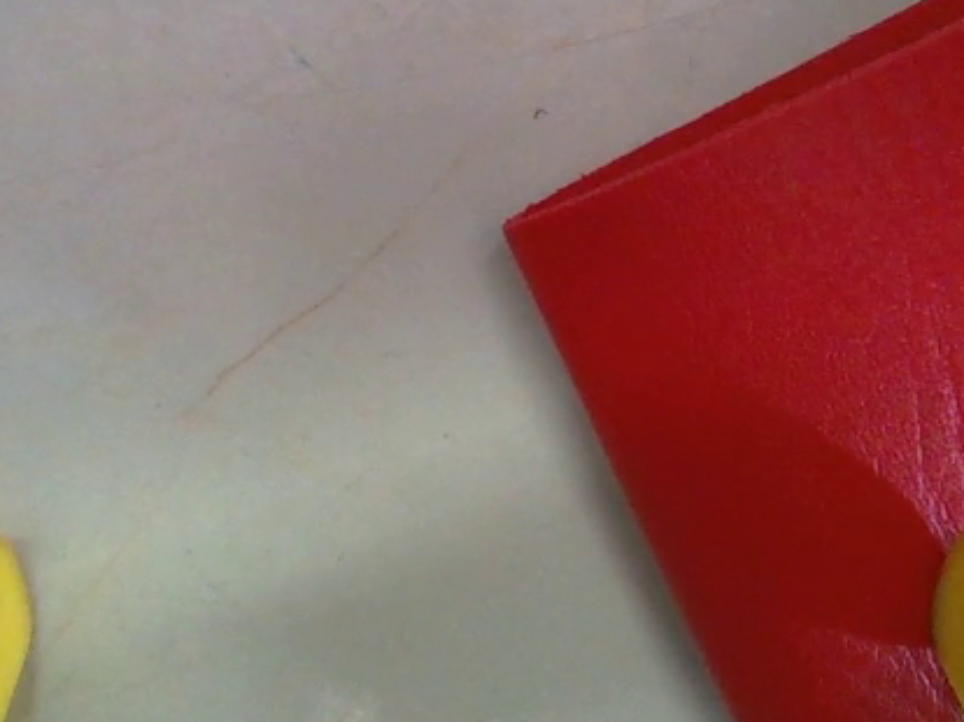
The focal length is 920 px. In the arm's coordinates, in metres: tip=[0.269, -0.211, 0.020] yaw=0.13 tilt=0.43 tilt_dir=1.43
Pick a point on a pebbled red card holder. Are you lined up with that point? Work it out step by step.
Pebbled red card holder: at (881, 380)
Where the gripper would land: (473, 556)
Offset right in the image ≈ 0.042 m
Offset up in the image ≈ 0.020 m
Image right, in the arm's axes = (cos(yaw), sin(yaw)) = (cos(0.13), sin(0.13)) = (0.992, 0.130)
Image up, in the arm's axes = (-sin(yaw), cos(yaw)) = (-0.130, 0.992)
Move = offset right · image right + offset up · image up = 0.042 · (0.992, 0.130) + 0.020 · (-0.130, 0.992) = (0.039, 0.025) m
Goal = tip + move = (0.269, -0.211) + (0.039, 0.025) = (0.308, -0.186) m
Distance to move = √(0.039² + 0.025²) = 0.046 m
Lined up (within 0.02 m)? 0.046 ≥ 0.02, so no
